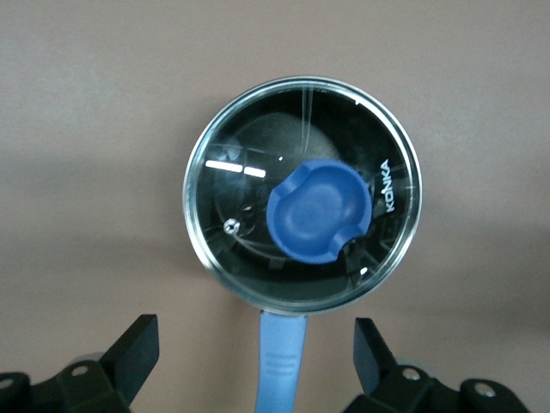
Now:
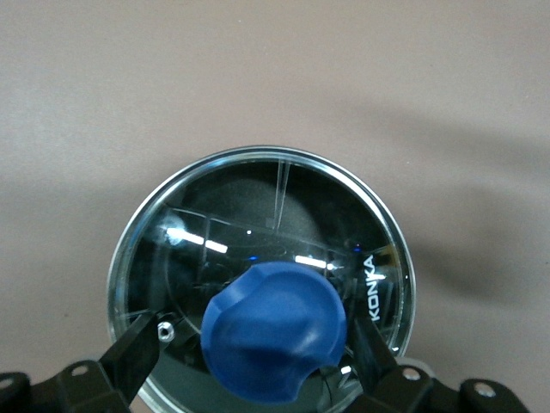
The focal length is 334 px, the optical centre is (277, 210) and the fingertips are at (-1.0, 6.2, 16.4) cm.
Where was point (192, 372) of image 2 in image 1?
[251, 267]
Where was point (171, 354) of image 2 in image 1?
[235, 254]
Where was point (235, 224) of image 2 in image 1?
[269, 152]
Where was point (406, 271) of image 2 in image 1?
[416, 183]
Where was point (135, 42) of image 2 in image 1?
out of view
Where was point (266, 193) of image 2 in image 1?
[293, 123]
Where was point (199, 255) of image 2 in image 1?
[241, 181]
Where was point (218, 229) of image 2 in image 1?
[255, 157]
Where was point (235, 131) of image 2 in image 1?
[262, 70]
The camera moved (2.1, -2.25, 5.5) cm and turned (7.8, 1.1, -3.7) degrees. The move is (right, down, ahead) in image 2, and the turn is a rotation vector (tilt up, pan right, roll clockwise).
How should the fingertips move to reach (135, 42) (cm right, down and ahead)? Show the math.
Same point in image 1: out of view, so can't triangulate
Depth by eye ≈ 25.7 cm
Right of the camera ≈ -11.1 cm
Down from the camera ≈ -13.0 cm
From the fingertips = (right, down, depth) - fingertips = (-11.1, -13.0, 25.7) - (-1.0, 6.2, 16.4) = (-10.1, -19.2, 9.3) cm
Between the fingers? no
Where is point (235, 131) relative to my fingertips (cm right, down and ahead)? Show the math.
Same point in image 1: (262, 70)
Lens distortion: small
With the camera's turn undone = (262, 70) rotated by (-7.8, -1.1, 3.7) degrees = (264, 120)
Shift in x = 264 - 235 = 29 px
Pixels from centre = 264 - 277 = -13 px
Depth = (focal length × move right - pixels from centre × move ahead) / shift = (334 × 2.1 - (-13) × 5.5) / 29 = (701.4 - (-71.5)) / 29 = 772.9 / 29 = 26.7 cm
Right of the camera = (x - centre x) × depth / focal length = (235 - 277) × 26.7 / 334 = -3.4 cm
Down from the camera = (y - centre y) × depth / focal length = (131 - 210) × 26.7 / 334 = -6.3 cm
From the fingertips = (right, down, depth) - fingertips = (-3.4, -6.3, 26.7) - (-1.0, 6.2, 16.4) = (-2.4, -12.5, 10.3) cm
Between the fingers? no
